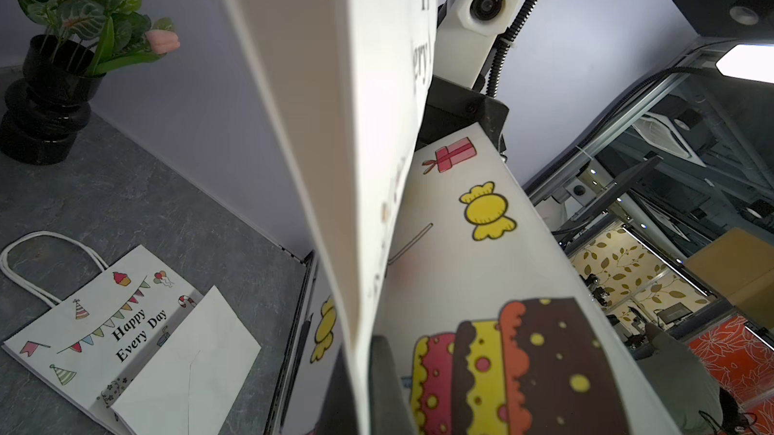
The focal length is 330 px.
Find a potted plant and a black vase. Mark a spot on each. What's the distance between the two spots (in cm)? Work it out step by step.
Potted plant: pixel (84, 7), depth ≈ 47.1 cm
Black vase: pixel (49, 111), depth ≈ 50.1 cm
Difference in the image plane ≈ 15.8 cm
Depth difference = 50.1 - 47.1 = 3.0 cm
Total distance = √(difference in the image plane² + depth difference²) = √(15.8² + 3.0²) = 16.1 cm
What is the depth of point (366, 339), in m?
0.074
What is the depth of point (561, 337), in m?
0.081
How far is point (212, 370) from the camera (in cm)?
49.0
